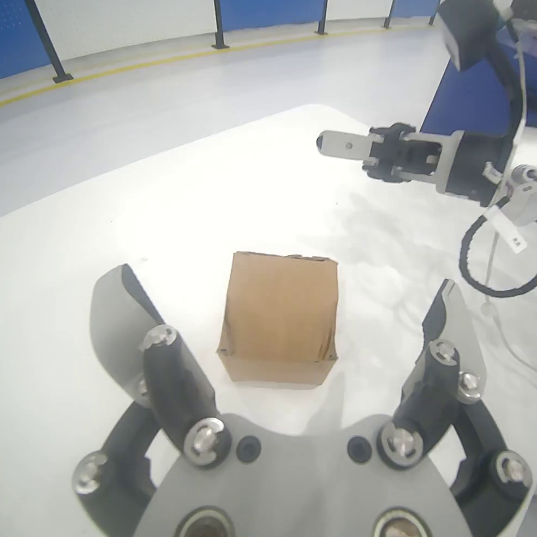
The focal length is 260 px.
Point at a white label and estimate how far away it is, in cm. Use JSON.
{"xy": [503, 226], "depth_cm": 17.7}
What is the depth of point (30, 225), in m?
0.299
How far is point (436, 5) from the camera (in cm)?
364.2
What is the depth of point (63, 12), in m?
1.611
